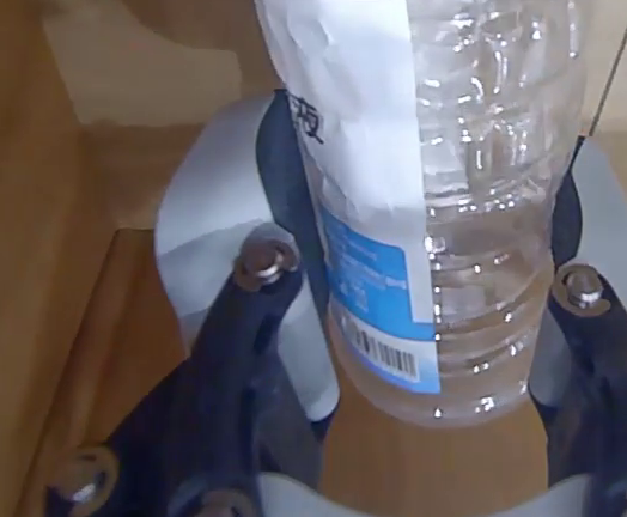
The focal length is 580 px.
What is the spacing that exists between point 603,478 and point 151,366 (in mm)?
170

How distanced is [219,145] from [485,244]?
5.5cm

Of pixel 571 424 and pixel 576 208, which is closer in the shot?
pixel 571 424

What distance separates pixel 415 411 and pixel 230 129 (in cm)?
7.4

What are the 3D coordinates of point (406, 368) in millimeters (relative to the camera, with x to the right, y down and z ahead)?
(19, 23, 124)

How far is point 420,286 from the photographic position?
108 millimetres

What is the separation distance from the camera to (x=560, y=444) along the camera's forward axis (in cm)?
8.7

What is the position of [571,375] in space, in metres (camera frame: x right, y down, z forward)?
(0.038, 0.018, 0.084)

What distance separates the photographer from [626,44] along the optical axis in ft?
0.538

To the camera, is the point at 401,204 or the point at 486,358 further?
the point at 486,358

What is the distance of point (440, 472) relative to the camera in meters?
0.182

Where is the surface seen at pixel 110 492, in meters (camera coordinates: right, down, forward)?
(-0.023, 0.027, 0.078)

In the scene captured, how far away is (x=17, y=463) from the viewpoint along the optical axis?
0.166 metres

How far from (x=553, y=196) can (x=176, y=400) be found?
0.073 m

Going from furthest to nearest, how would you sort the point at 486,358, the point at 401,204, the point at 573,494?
1. the point at 486,358
2. the point at 401,204
3. the point at 573,494

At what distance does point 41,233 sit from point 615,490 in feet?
0.518

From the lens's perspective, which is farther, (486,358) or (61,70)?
(61,70)

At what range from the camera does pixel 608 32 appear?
0.528ft

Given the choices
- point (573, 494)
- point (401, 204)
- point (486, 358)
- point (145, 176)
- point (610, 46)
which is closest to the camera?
point (573, 494)

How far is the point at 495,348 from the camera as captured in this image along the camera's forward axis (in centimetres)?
12.4

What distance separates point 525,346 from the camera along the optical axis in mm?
128

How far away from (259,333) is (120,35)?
12.3cm

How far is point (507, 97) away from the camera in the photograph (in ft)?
0.275
